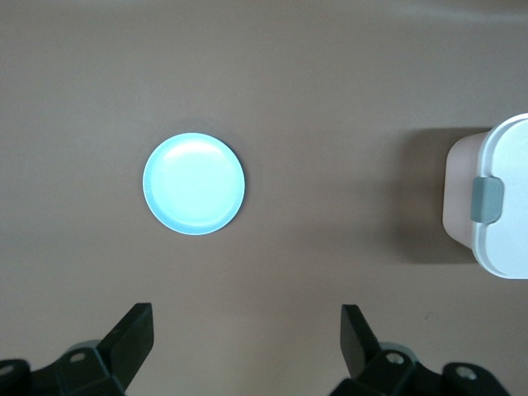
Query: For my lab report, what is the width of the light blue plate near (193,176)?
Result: 18.4 cm
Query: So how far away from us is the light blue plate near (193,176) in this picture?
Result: 58.8 cm
